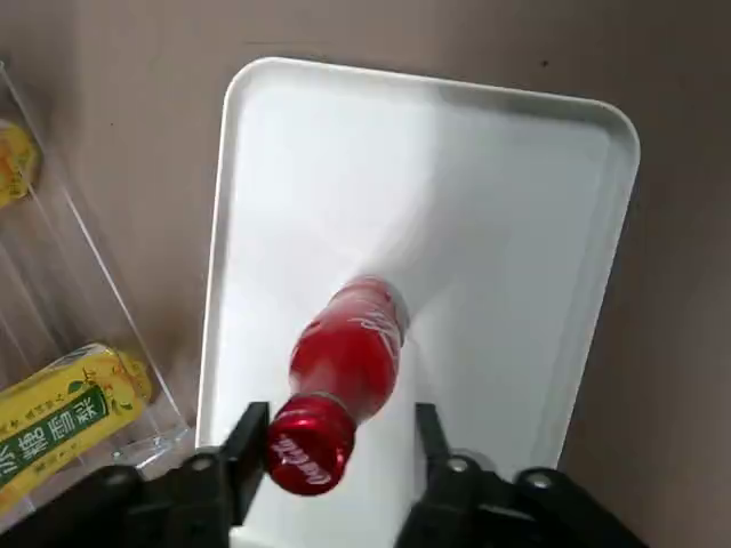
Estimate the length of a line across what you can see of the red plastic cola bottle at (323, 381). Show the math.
Physical size: about 4.4 cm
Edges: (290, 371), (385, 400)
Apparent size = sqrt((385 - 290)^2 + (400 - 371)^2) = 99 px
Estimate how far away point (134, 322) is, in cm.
34.6
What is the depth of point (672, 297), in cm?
29.2
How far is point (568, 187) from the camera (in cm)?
28.8
